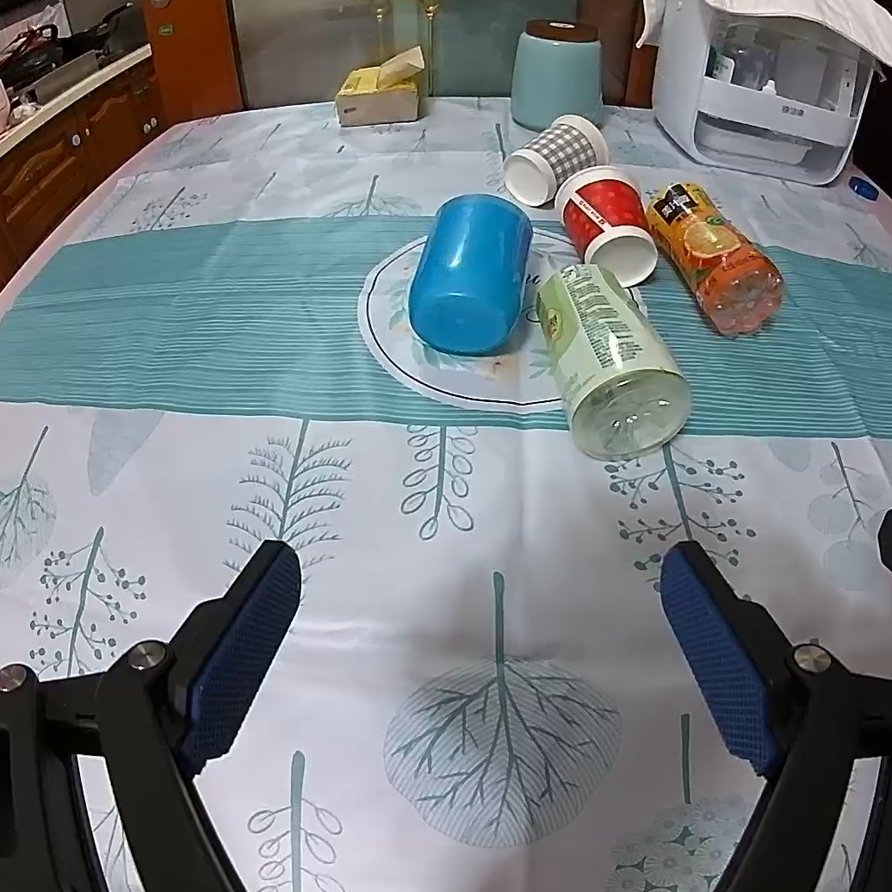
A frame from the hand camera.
Q: Tell me whether the blue plastic cup at (471,273) has to head closer to the camera or farther from the camera to reach the white towel-covered organiser at (782,109).
A: farther
Q: Considering only the image's vertical axis, to reach the orange juice bottle, which way does the white towel-covered organiser at (782,109) need to move?
A: down
Q: Left or right: which way does the orange juice bottle travel to reach the blue plastic cup at (471,273) in this shot?
A: left
Q: Is a gripper opening of 100 mm too small to fit around the blue plastic cup at (471,273)?
A: No
Q: As the image shows it, is the blue plastic cup at (471,273) left or right of the white towel-covered organiser at (782,109)?
A: left
Q: What displacement of the red paper cup at (600,211), in camera-frame left/right, up/down and forward/back, would make it coincide with the orange juice bottle at (734,281)? Answer in mm.
A: right: 81, down: 58, back: 42
Q: As seen in the frame, should the white towel-covered organiser at (782,109) be carried up or down to reach the blue plastic cup at (471,273)?
A: down
